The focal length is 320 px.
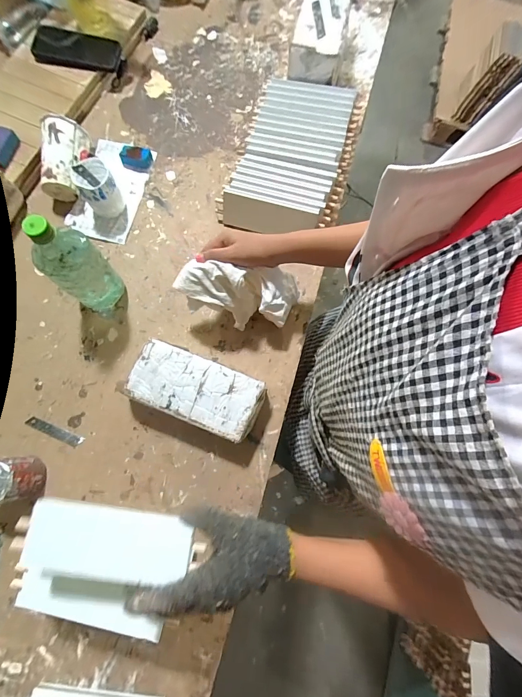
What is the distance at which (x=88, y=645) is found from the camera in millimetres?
462

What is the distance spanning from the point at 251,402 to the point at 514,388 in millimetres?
356

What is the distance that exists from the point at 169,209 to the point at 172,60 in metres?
0.473

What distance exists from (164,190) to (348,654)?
5.358 ft

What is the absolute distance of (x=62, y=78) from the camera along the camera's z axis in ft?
2.353

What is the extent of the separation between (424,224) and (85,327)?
1.846 feet

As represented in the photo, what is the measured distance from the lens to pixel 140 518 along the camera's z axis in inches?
14.47

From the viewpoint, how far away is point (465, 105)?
5.552 feet

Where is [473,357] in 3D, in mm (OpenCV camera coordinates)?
(124, 5, 189)

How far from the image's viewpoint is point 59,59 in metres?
0.736

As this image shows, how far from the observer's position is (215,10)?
86.9 cm

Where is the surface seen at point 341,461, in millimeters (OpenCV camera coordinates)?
(94, 131, 375)

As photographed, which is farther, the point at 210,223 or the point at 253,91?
the point at 253,91

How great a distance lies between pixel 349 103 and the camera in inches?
26.06

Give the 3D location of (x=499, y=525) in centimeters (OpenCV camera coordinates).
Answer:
(13.5, 10.0, 18.2)

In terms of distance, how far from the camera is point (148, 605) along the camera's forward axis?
0.311 meters

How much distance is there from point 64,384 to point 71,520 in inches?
10.75

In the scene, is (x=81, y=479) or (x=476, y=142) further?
(x=81, y=479)

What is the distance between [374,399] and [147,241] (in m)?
0.553

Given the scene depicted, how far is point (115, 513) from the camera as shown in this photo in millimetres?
368

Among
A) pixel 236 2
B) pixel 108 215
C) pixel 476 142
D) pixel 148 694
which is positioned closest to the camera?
pixel 476 142

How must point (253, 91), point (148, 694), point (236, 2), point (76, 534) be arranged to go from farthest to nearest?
point (236, 2) > point (253, 91) > point (148, 694) > point (76, 534)
